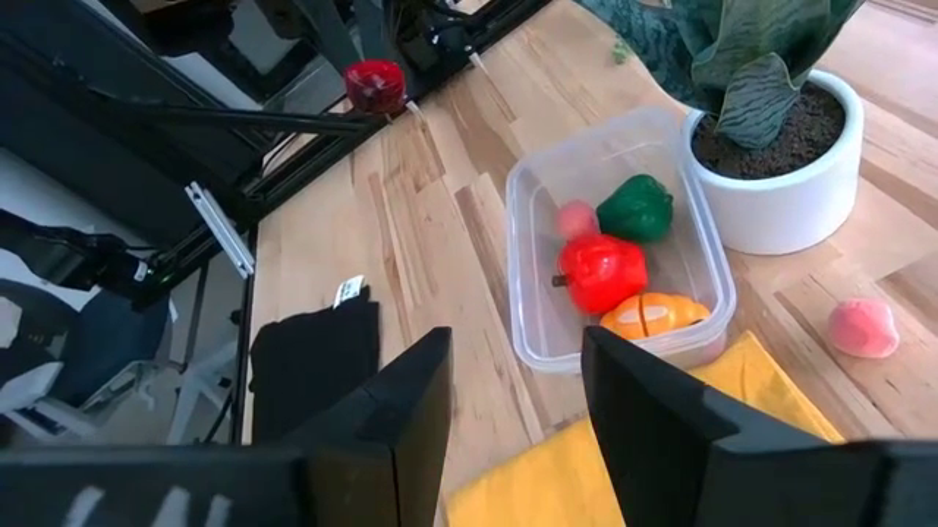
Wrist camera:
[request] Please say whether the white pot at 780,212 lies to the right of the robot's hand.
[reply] Yes.
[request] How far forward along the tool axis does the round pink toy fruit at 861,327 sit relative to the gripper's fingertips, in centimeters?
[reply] 12.7 centimeters.
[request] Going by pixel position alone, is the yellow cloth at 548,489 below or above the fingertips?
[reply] Below.
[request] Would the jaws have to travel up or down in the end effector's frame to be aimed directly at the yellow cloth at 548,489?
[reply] Down.
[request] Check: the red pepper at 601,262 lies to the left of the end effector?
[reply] No.
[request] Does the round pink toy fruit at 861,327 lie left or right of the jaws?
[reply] Right.
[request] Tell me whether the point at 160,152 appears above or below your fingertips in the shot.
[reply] Above.
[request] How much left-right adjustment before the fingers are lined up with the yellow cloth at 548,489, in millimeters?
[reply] Right 33 millimeters.
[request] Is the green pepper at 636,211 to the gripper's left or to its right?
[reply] Right.
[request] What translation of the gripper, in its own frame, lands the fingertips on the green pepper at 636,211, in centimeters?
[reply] Right 10.1 centimeters / down 2.8 centimeters / forward 23.4 centimeters.
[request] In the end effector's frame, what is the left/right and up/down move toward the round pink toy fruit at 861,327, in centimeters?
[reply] Right 19.2 centimeters / down 6.3 centimeters.
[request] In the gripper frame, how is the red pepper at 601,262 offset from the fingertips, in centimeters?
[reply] Right 7.1 centimeters / down 5.5 centimeters / forward 20.3 centimeters.
